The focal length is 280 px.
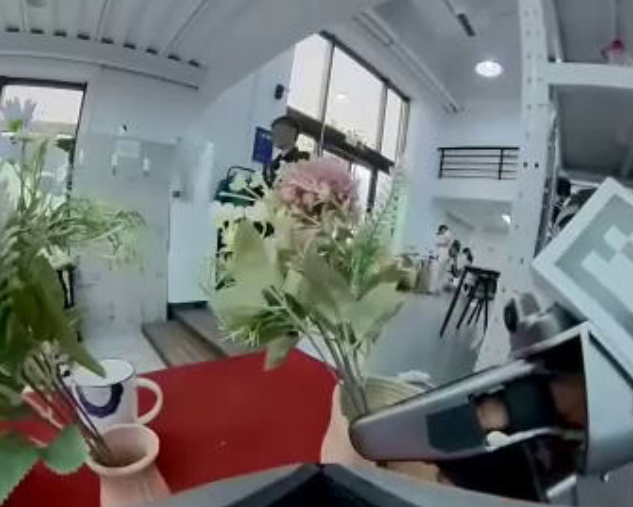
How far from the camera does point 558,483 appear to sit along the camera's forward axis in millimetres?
78

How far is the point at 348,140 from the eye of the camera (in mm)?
5308

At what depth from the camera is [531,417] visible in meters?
0.091

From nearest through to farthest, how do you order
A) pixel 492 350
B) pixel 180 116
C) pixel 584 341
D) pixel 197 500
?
pixel 197 500 → pixel 584 341 → pixel 492 350 → pixel 180 116

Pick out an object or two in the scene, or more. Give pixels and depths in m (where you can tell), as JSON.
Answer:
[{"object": "white mug", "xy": [110, 394], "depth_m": 0.249}, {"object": "small pink vase", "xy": [129, 468]}]

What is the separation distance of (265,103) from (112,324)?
3.266m

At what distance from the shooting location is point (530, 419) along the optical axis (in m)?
0.091

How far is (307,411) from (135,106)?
3.511 m

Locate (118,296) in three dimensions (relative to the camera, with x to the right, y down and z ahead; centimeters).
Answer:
(-187.2, 32.0, 238.4)

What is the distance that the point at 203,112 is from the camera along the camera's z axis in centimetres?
323.8

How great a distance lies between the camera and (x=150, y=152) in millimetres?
2548

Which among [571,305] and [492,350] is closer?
[571,305]

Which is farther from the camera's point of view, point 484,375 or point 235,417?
point 235,417

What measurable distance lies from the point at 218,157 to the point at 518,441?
3758mm

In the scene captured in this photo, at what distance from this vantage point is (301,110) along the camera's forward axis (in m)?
4.514

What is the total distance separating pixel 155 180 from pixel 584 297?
308.4 cm

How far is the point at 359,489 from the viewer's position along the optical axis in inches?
2.60

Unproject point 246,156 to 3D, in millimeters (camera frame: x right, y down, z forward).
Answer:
(-879, -1260, 3670)
